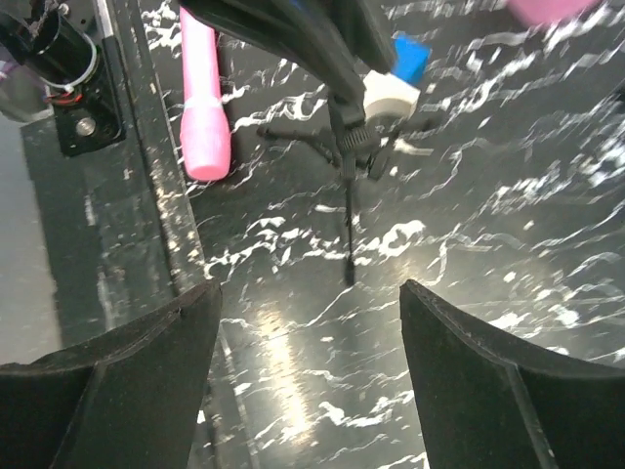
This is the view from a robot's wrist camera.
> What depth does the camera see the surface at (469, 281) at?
32.9 centimeters.
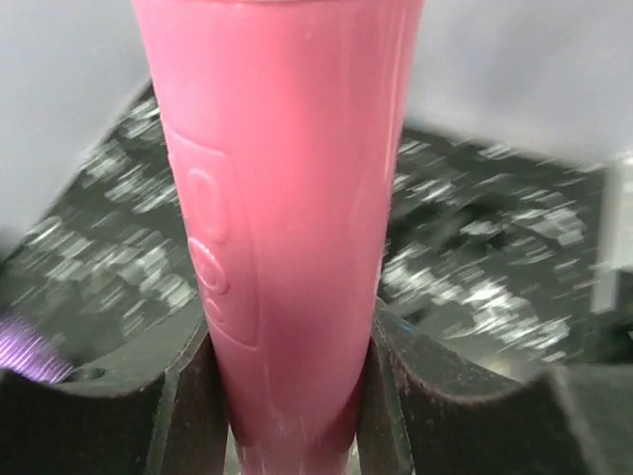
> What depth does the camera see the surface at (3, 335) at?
59.0 centimeters.
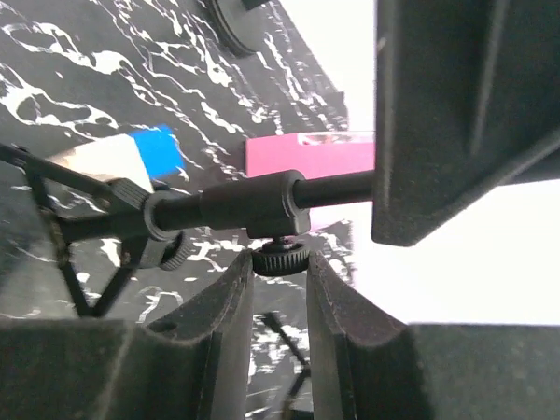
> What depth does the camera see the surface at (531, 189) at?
58.1 centimeters.
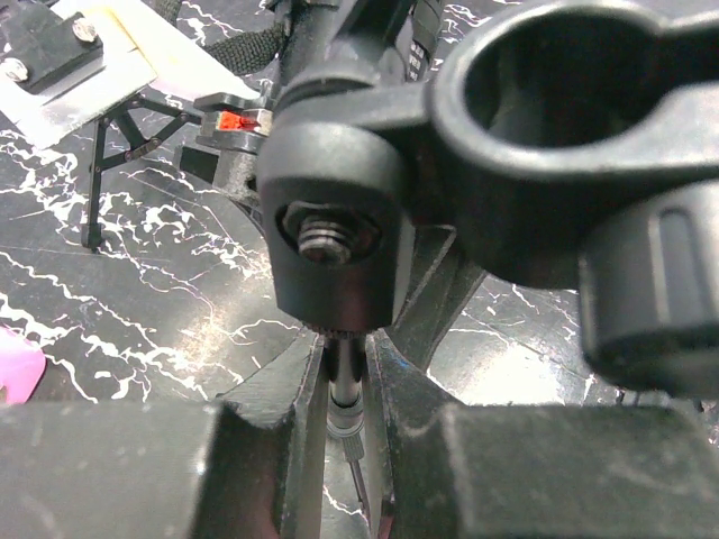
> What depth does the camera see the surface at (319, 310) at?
7.5 centimeters.
